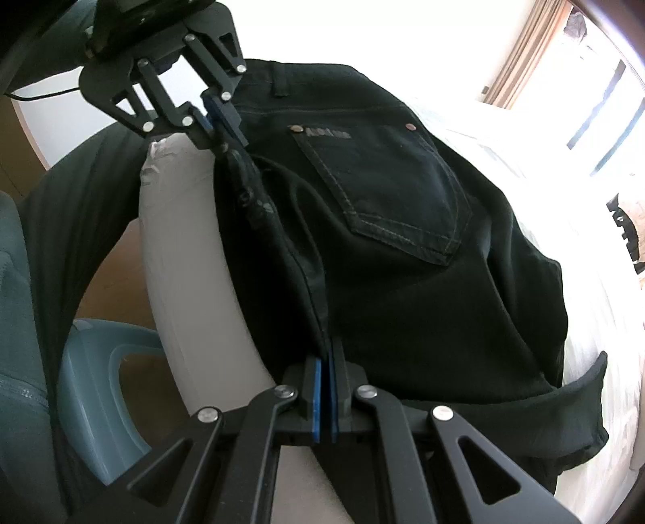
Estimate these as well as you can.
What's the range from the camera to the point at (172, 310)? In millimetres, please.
approximately 140 mm

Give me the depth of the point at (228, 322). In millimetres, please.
approximately 135 mm

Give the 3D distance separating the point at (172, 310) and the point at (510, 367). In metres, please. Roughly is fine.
approximately 0.23 m

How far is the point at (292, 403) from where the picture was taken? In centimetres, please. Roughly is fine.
approximately 8 cm

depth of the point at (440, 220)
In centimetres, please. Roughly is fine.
approximately 16 cm

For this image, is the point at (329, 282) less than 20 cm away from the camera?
yes

